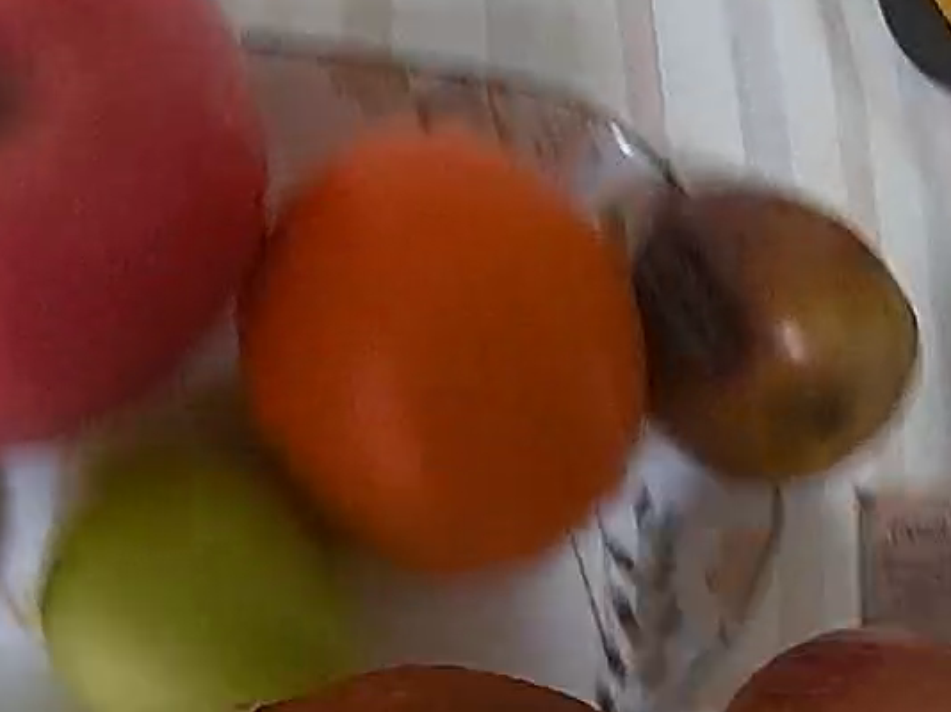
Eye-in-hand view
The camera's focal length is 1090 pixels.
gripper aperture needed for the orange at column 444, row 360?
About 74 mm.
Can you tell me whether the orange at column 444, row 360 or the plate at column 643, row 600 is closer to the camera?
The orange.
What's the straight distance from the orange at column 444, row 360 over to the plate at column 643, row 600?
About 102 mm.
